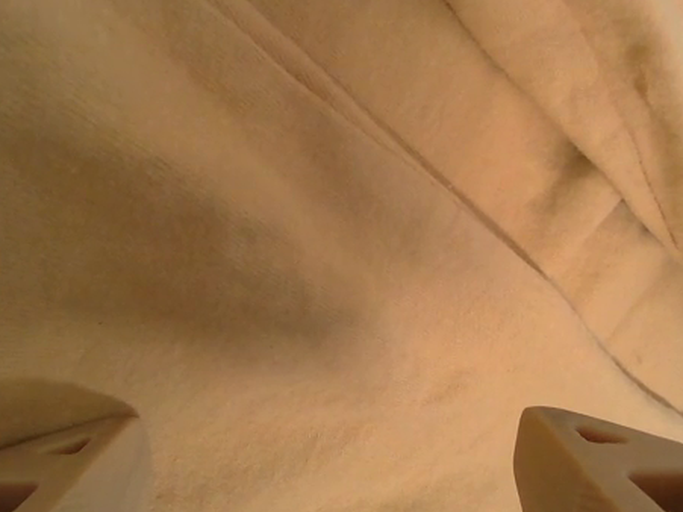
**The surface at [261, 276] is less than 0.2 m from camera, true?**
yes

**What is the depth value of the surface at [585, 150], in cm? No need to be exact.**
around 14 cm

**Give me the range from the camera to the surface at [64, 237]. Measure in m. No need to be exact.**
around 0.08 m

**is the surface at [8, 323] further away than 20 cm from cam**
no

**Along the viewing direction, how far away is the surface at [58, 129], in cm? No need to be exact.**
around 8 cm

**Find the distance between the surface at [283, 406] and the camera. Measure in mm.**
around 108 mm

